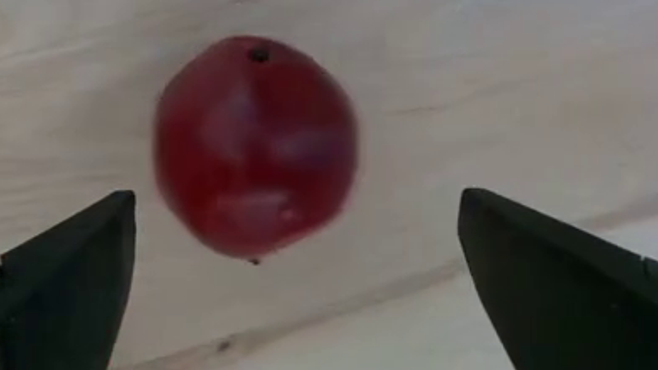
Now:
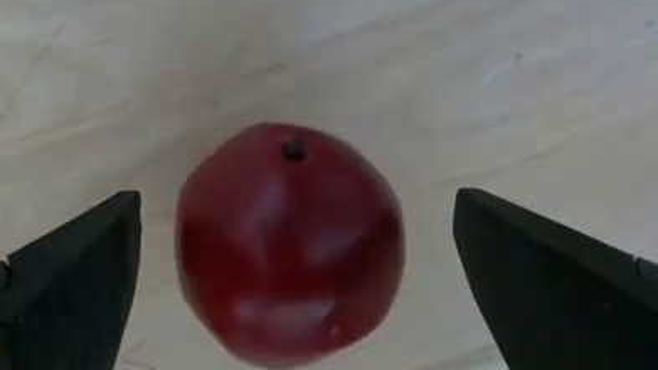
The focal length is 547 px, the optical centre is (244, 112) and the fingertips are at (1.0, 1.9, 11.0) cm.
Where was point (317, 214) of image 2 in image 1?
[279, 111]
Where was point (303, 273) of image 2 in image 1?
[265, 165]
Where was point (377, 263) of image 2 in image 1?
[334, 160]
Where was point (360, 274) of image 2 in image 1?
[318, 169]
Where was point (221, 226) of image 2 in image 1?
[191, 124]
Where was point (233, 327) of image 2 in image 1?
[200, 214]
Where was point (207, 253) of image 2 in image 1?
[179, 150]
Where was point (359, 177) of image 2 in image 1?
[318, 81]
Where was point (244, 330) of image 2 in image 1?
[211, 217]
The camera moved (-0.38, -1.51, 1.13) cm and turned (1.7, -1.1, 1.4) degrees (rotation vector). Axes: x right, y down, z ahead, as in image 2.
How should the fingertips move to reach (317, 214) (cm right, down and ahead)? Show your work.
Match in image 1: (279, 111)
Lens distortion: small
Corrected for the turn = (279, 111) rotated by (-1.7, 1.1, -1.4) degrees = (290, 126)
Disparity in y = 126 - 214 = -88 px
Pixels from centre = 126 - 112 = 14 px
Depth = (focal length · move down - pixels from centre · move ahead) / disparity = (547 · (-1.51) - 14 · 1.13) / (-88) = (-825.97 - 15.82) / (-88) = -841.79 / (-88) = 9.6 cm
Right of the camera = (x - centre x) · depth / focal length = (317 - 244) · 9.6 / 547 = 1.3 cm
Down from the camera = (y - centre y) · depth / focal length = (214 - 112) · 9.6 / 547 = 1.8 cm
From the fingertips = (right, down, depth) - fingertips = (1.3, 1.8, 9.6) - (1.0, 1.9, 11.0) = (0.3, -0.1, -1.4) cm
Between the fingers? yes
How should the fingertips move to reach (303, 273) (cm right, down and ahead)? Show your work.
Match in image 1: (265, 165)
Lens distortion: small
Corrected for the turn = (265, 165) rotated by (-1.7, 1.1, -1.4) degrees = (277, 181)
Disparity in y = 181 - 273 = -92 px
Pixels from centre = 181 - 112 = 69 px
Depth = (focal length · move down - pixels from centre · move ahead) / disparity = (547 · (-1.51) - 69 · 1.13) / (-92) = (-825.97 - 77.97) / (-92) = -903.94 / (-92) = 9.8 cm
Right of the camera = (x - centre x) · depth / focal length = (303 - 244) · 9.8 / 547 = 1.1 cm
Down from the camera = (y - centre y) · depth / focal length = (273 - 112) · 9.8 / 547 = 2.9 cm
From the fingertips = (right, down, depth) - fingertips = (1.1, 2.9, 9.8) - (1.0, 1.9, 11.0) = (0.1, 1.0, -1.2) cm
Between the fingers? yes
